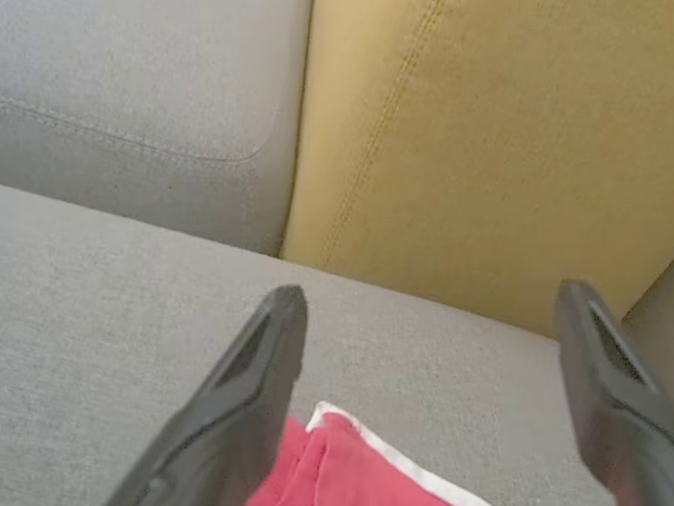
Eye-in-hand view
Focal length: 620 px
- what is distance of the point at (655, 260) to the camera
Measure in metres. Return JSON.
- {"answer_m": 0.485}
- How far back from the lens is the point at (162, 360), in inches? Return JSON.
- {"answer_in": 11.1}
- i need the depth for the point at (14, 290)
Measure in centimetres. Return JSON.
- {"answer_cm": 28.7}
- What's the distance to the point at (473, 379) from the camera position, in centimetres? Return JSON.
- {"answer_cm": 35.5}
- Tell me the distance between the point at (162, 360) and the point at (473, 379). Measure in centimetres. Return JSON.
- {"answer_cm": 17.4}
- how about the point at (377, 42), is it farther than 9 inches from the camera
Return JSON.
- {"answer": true}
